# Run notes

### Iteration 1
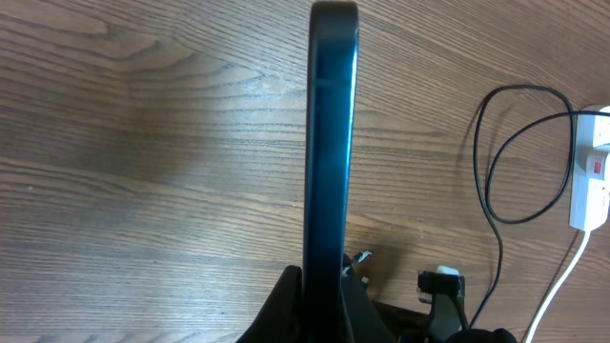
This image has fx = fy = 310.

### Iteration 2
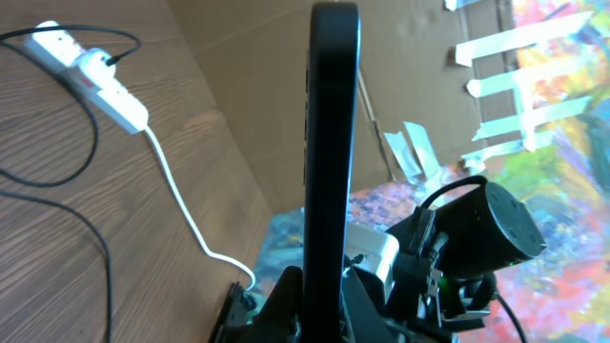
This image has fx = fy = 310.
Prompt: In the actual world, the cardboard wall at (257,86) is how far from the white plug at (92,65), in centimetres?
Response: 52.6

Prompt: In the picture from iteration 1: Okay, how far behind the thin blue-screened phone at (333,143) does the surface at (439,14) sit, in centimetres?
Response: 28.3

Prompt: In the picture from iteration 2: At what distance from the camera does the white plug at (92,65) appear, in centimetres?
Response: 46.8

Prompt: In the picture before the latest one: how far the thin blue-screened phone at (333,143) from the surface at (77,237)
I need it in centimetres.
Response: 30.3

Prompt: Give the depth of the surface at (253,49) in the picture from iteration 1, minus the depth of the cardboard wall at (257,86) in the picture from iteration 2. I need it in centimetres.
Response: -66.4

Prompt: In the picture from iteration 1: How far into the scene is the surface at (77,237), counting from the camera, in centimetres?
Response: 27.5

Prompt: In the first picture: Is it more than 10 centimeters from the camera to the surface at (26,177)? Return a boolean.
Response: true

